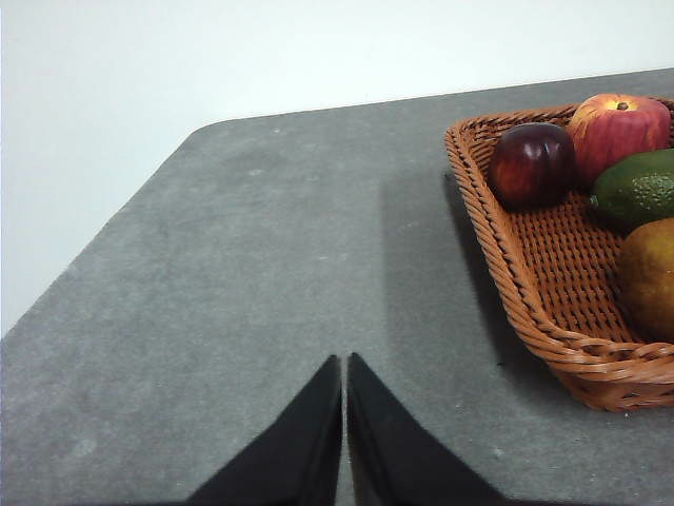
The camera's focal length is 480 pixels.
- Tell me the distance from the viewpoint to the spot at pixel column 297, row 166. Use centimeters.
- 54.2 centimeters
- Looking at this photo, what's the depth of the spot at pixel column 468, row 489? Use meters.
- 0.069 meters
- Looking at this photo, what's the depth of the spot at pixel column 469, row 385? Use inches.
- 10.0 inches
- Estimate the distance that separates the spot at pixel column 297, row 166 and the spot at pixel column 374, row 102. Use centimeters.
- 22.3 centimeters
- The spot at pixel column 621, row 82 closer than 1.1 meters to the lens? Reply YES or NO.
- YES
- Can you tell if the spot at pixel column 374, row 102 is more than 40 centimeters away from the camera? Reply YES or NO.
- YES
